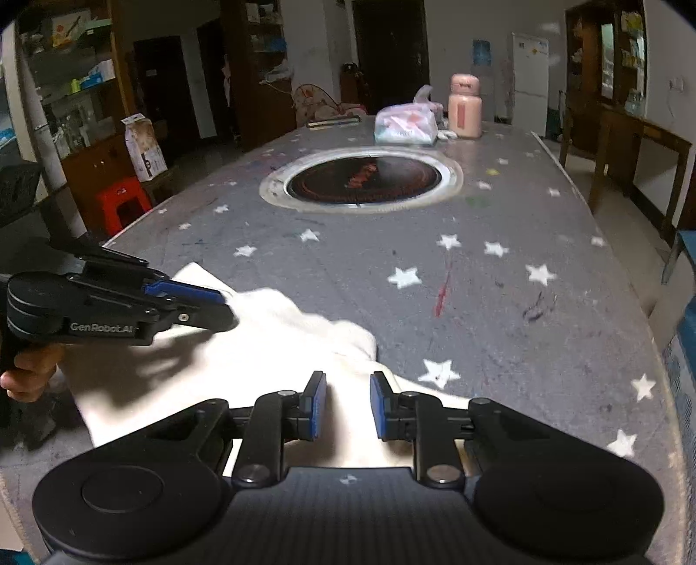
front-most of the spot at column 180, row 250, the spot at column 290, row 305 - the spot at column 290, row 305
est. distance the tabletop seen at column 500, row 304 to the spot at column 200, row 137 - 5373 mm
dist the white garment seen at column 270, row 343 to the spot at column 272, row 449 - 132 mm
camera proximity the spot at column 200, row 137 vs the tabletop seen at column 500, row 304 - the tabletop seen at column 500, row 304
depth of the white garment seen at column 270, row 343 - 193 mm
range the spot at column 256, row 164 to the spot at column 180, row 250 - 329 mm
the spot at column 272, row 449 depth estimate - 65 mm
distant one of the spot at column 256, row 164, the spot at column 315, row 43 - the spot at column 315, row 43
